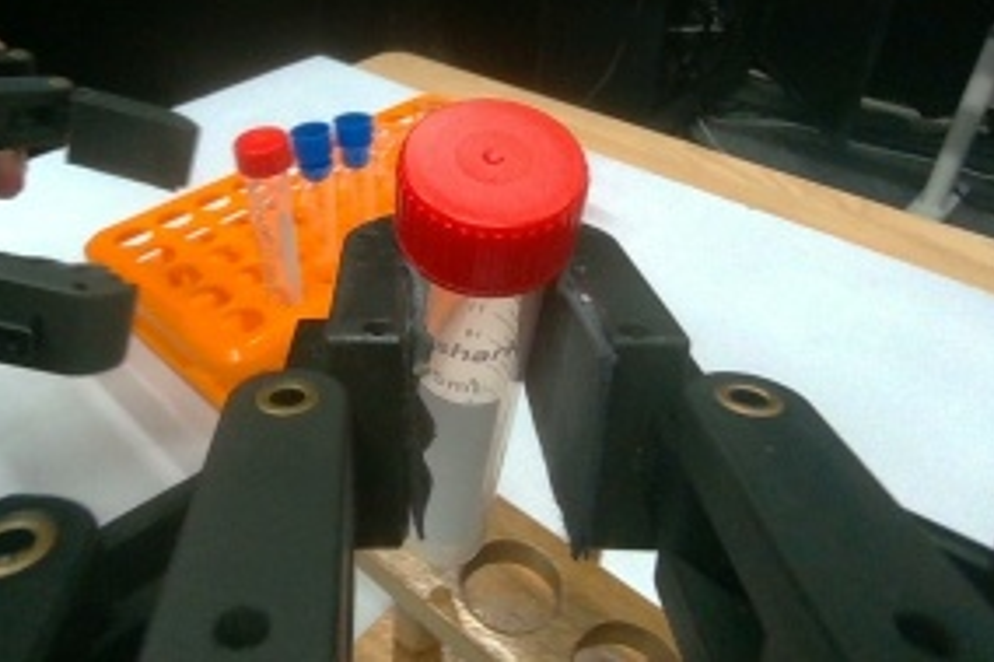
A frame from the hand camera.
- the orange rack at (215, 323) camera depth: 30.5cm.
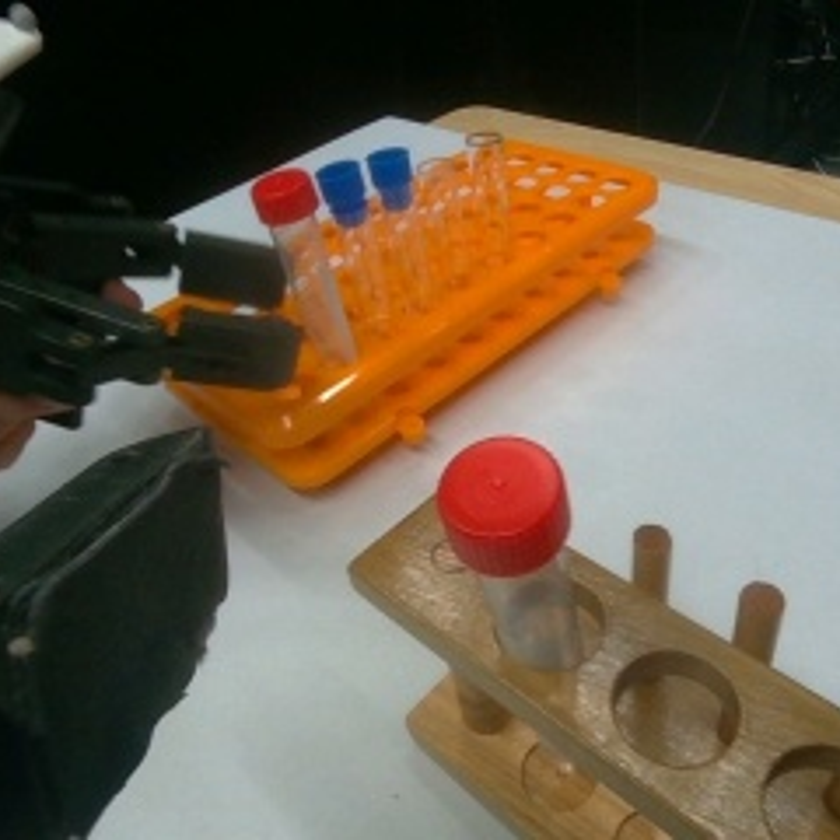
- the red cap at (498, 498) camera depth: 11.8cm.
